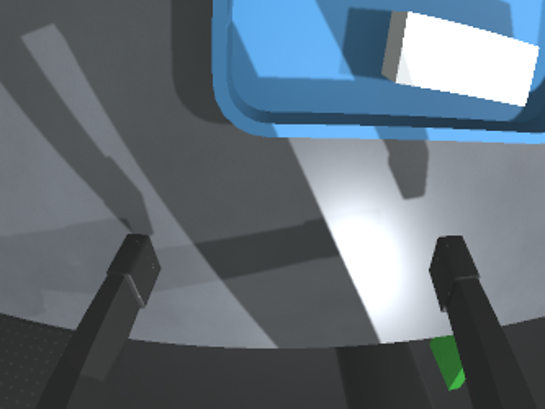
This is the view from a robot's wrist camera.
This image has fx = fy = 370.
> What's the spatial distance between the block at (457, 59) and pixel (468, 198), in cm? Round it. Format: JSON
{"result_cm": 7}
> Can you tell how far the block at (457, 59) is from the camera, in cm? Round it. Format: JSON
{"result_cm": 10}
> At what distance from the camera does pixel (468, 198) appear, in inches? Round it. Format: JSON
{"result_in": 6}
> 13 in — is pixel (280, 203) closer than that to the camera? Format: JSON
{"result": true}
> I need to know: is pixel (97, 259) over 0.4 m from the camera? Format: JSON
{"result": false}
